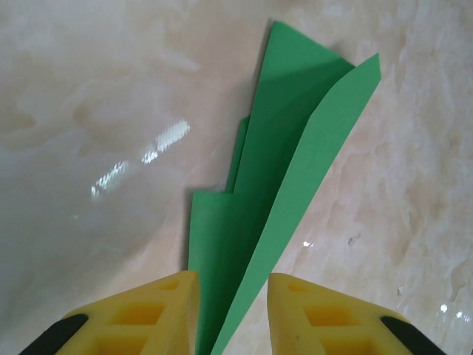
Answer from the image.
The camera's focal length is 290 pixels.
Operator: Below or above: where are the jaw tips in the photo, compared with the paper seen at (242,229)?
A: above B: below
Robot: B
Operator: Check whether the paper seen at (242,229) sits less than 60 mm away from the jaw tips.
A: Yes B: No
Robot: A
